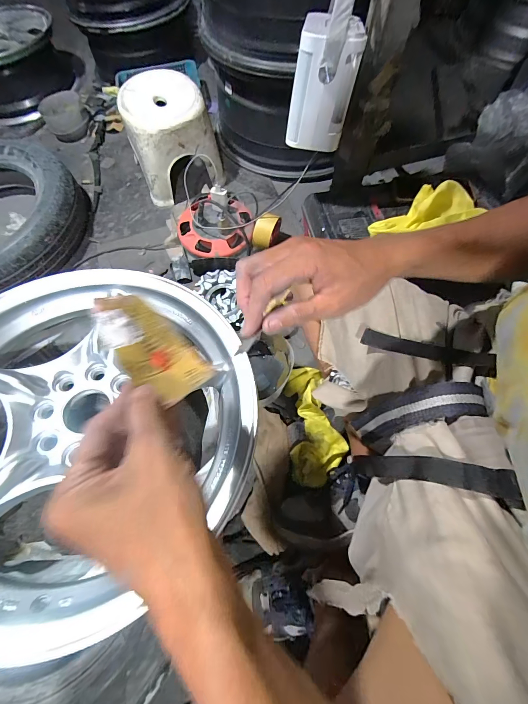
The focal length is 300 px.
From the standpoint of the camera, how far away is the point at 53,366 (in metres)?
0.377

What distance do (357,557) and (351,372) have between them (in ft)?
0.769

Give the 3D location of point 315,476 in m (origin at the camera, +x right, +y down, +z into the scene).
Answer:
(0.095, 0.232, 0.621)

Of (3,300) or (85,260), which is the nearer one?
(3,300)

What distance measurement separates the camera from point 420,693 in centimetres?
24.3

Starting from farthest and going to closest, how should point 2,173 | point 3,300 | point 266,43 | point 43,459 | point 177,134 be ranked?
1. point 2,173
2. point 177,134
3. point 266,43
4. point 3,300
5. point 43,459

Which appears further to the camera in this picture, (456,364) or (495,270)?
(456,364)

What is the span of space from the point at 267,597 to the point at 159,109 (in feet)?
3.540

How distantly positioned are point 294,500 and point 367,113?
750 millimetres

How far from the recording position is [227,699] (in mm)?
132

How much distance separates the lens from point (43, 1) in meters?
0.839

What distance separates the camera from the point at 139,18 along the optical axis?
0.781 meters

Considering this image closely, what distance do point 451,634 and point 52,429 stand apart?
0.418 m

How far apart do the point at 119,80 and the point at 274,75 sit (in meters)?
0.660

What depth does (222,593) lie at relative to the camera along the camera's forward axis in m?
0.146

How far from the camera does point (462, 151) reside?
691 mm

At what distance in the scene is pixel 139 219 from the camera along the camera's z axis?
33.69 inches

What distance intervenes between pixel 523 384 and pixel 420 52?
4.655 ft

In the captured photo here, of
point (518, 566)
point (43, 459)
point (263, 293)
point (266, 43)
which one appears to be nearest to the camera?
point (263, 293)

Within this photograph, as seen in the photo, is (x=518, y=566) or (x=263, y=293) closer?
(x=263, y=293)

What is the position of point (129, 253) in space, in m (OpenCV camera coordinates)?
(-0.387, -0.287, 0.821)

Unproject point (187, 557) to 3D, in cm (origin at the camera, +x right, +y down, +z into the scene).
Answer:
(-3.6, 9.2, 14.7)

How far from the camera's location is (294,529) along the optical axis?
1.827ft
